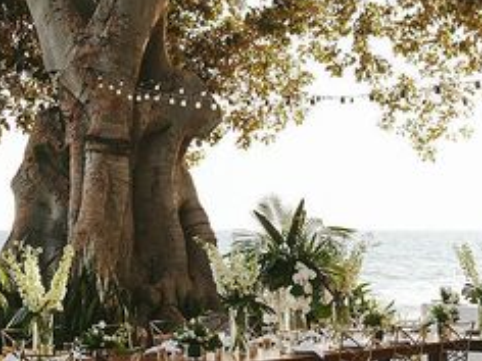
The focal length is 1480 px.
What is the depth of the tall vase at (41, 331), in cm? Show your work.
Endpoints: (43, 312), (42, 355)
Actual span ≈ 27.2 cm
Span in the image = sqrt((43 - 42)^2 + (355 - 312)^2) = 43 px
Distance from the camera = focal length * actual span / span in the image = 1480 * 27.2 / 43 = 936.2 cm
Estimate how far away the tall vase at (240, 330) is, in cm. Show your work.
Endpoints: (238, 309), (241, 357)
Actual span ≈ 35.4 cm
Span in the image = sqrt((241 - 238)^2 + (357 - 309)^2) = 48 px
Distance from the camera = focal length * actual span / span in the image = 1480 * 35.4 / 48 = 1091.5 cm
